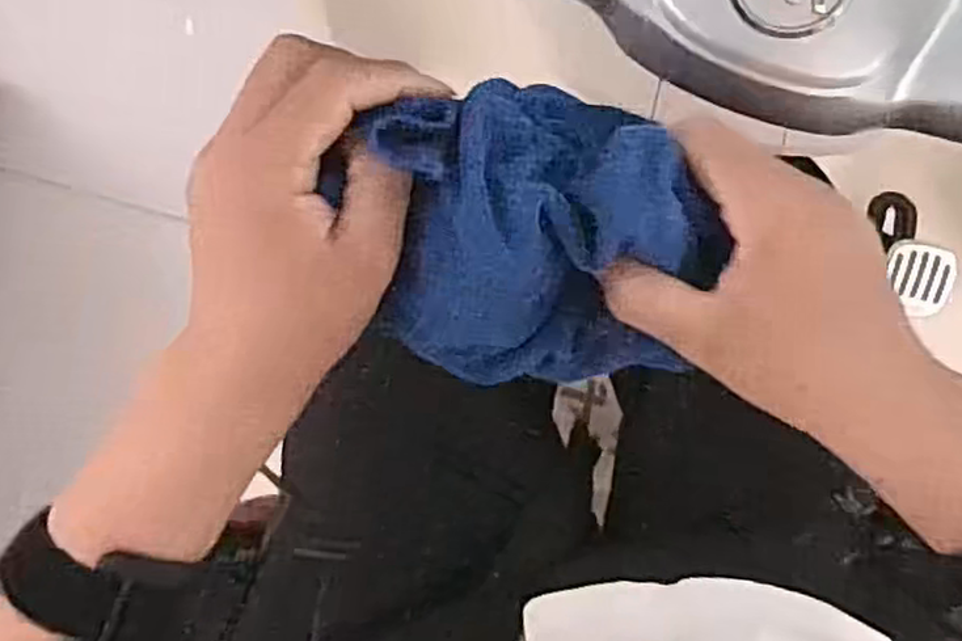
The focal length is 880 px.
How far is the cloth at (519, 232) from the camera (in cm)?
29.8
